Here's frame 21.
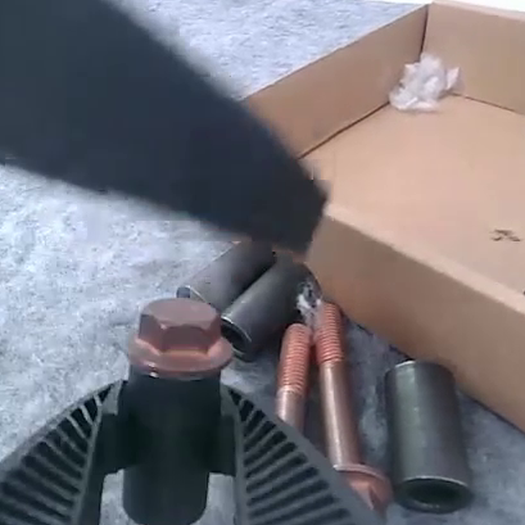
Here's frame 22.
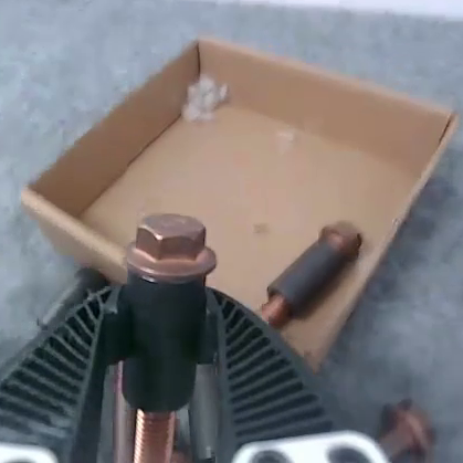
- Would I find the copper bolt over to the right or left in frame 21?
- Right
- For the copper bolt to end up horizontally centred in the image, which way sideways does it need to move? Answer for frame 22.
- Left
